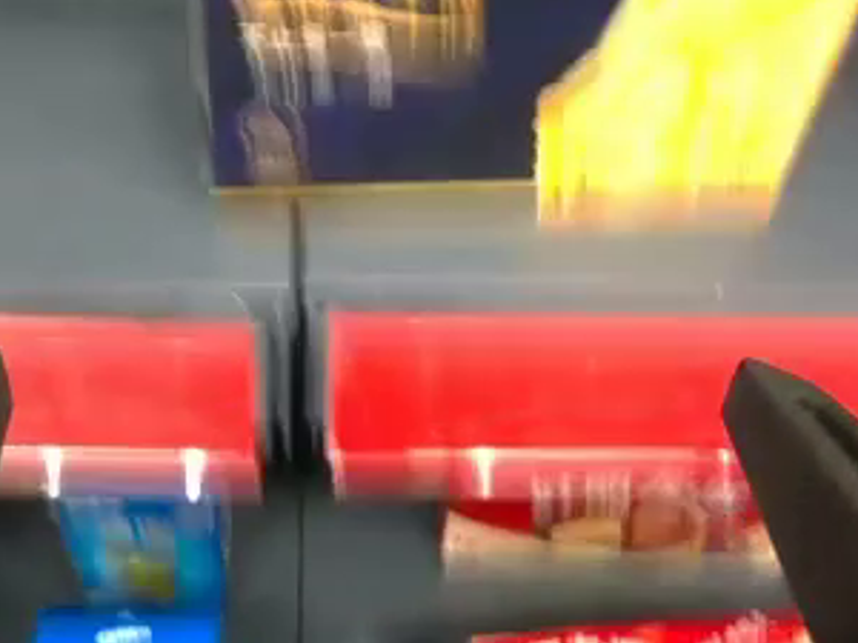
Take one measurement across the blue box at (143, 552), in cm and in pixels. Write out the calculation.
Real size ≈ 10.1 cm
Edges: (70, 552), (224, 552)
Size in pixels = 224 − 70 = 154 px
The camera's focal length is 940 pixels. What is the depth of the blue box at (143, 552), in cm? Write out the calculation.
Distance = focal length × real size ÷ size in pixels = 940 × 10.1 ÷ 154 = 61.6 cm
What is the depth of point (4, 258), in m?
0.251
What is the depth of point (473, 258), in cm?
25.2
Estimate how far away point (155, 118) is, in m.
0.285
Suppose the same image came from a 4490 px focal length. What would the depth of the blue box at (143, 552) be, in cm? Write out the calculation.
Distance = focal length × real size ÷ size in pixels = 4490 × 10.1 ÷ 154 = 294.5 cm
